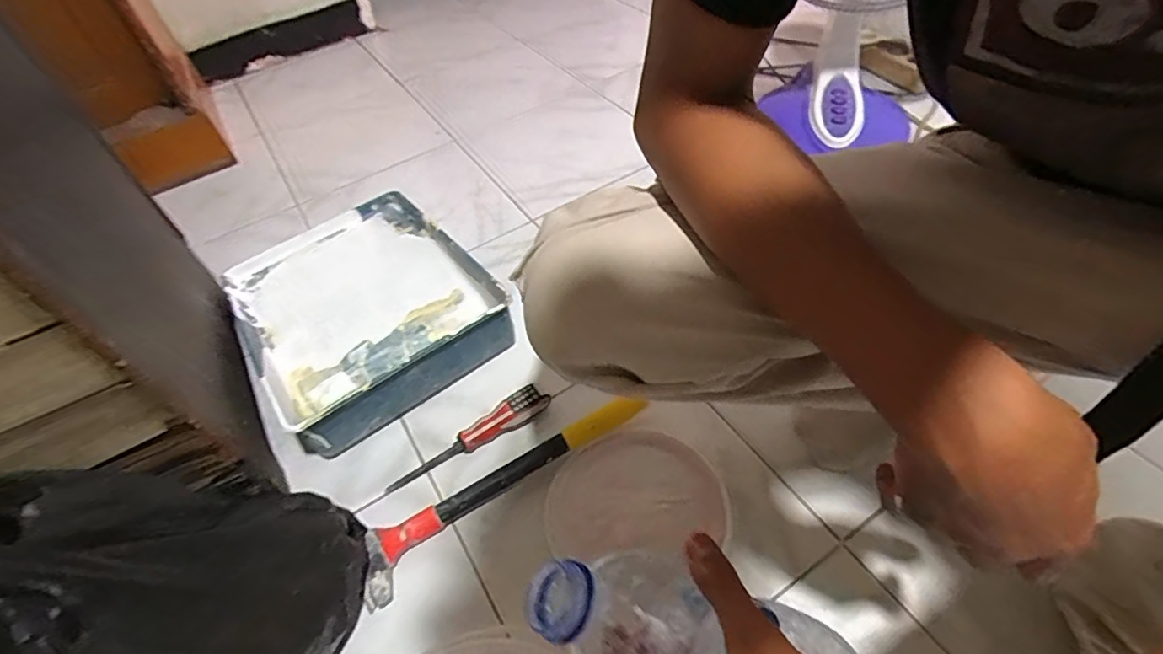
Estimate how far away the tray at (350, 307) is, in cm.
73.1
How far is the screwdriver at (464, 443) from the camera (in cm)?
61.3
